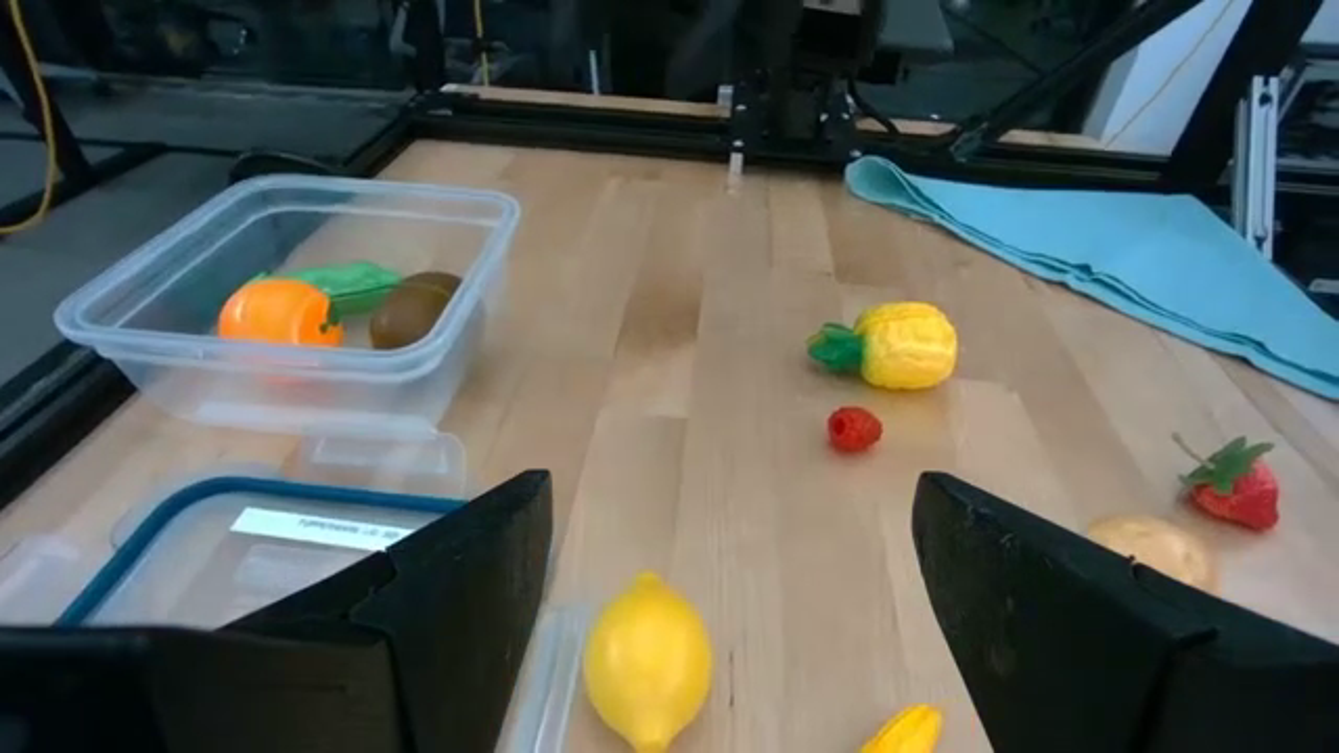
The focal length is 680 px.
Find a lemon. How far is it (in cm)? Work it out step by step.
Pixel: (649, 645)
Edges: (600, 715), (696, 612)
Apparent size = √((696 − 600)² + (715 − 612)²) = 141 px
True size ≈ 4.3 cm
Depth = focal length × true size ÷ apparent size = 680 × 4.3 ÷ 141 = 20.7 cm
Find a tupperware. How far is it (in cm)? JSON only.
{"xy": [289, 222], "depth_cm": 40.7}
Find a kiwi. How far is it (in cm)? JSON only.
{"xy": [406, 314], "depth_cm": 33.9}
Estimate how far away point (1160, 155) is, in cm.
64.0
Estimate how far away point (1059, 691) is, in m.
0.072
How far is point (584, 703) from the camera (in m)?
0.231
